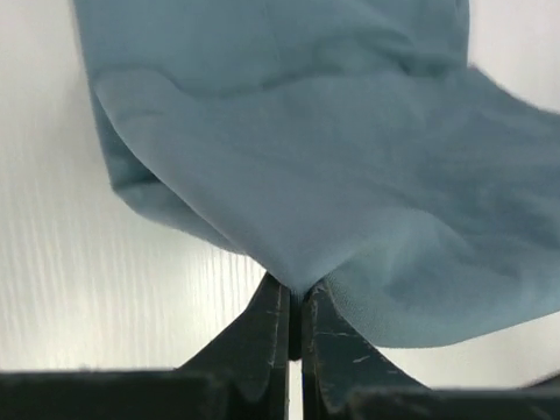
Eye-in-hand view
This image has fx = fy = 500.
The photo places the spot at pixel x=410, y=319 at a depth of 163 mm.
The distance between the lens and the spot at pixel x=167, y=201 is 264 mm.
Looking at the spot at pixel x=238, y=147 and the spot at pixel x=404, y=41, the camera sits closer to the spot at pixel x=238, y=147.
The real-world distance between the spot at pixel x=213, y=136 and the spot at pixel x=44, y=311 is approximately 122 mm.
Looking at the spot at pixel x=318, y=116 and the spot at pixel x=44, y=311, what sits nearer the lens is the spot at pixel x=44, y=311.
